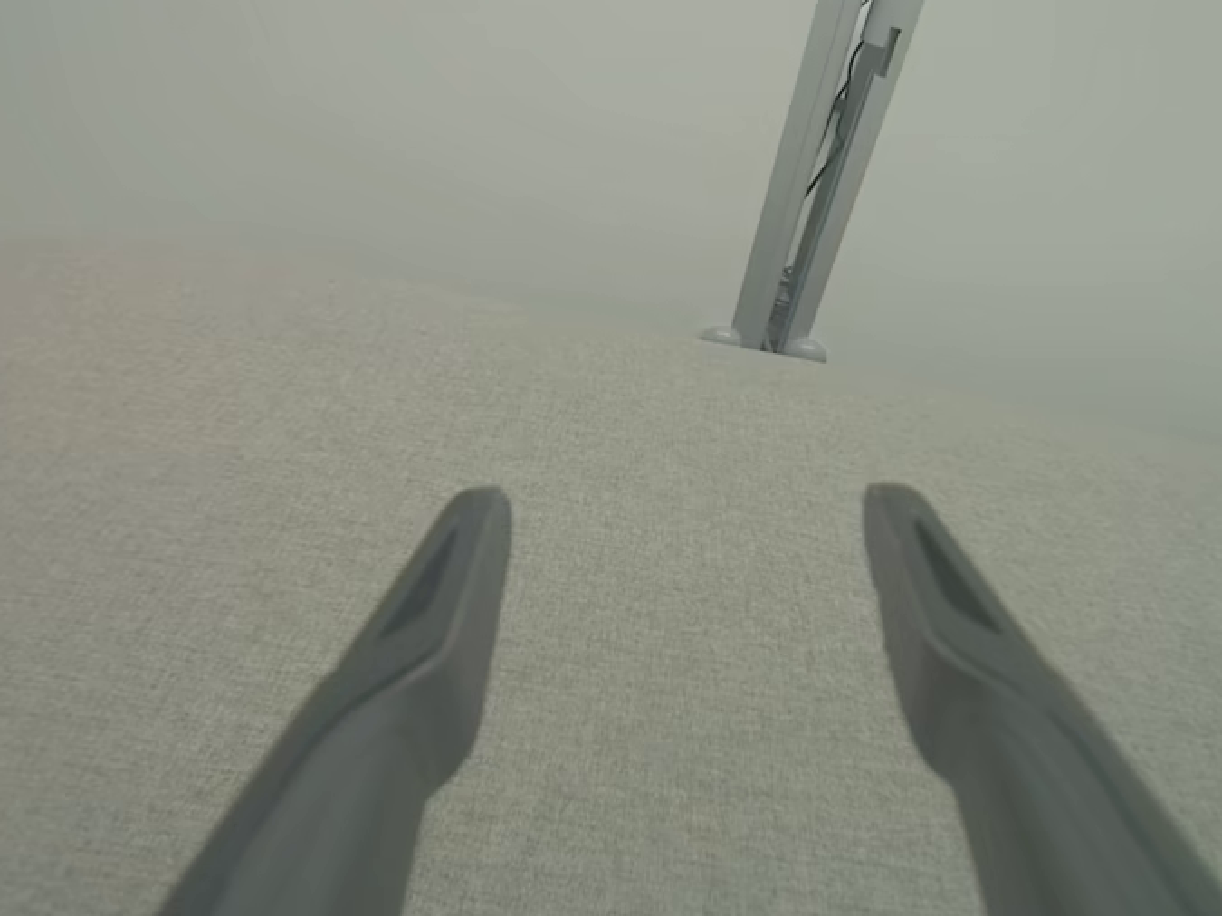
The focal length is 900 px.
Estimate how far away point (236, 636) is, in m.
0.242
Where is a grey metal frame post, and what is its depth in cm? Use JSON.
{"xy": [795, 248], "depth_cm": 73.0}
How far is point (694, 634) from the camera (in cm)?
27.4
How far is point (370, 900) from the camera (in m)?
0.067
